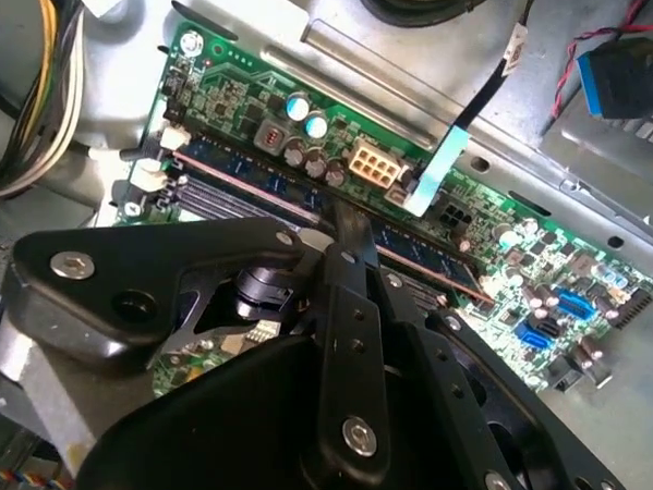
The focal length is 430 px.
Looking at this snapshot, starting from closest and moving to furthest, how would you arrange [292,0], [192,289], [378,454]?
[378,454] → [192,289] → [292,0]

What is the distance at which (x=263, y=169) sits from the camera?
163mm

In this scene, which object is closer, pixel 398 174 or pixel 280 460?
pixel 280 460

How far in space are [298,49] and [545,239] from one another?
13.6 cm

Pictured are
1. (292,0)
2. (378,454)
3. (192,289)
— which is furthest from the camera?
(292,0)

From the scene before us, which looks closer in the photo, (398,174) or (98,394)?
(98,394)

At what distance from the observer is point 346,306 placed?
0.10 metres

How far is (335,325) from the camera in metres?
0.09

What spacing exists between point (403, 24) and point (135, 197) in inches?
4.73

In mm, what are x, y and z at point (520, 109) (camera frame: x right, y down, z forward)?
(82, -58, 181)

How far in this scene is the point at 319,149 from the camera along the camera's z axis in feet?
0.55

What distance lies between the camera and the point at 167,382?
0.757 ft

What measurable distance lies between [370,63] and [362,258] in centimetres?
8.6

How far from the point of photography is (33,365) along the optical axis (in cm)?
6.6

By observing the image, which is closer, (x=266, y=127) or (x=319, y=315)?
(x=319, y=315)

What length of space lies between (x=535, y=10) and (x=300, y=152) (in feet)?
0.34

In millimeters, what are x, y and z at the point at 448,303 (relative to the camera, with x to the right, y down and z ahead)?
(57, 27, 201)

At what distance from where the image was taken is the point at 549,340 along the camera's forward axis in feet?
0.71

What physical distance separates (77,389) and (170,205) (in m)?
0.12

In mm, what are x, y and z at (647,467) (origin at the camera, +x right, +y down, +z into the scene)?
(141, 98, 188)

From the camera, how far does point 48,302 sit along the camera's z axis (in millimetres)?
63

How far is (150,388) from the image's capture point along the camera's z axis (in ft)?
0.23

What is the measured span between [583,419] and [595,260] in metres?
0.09
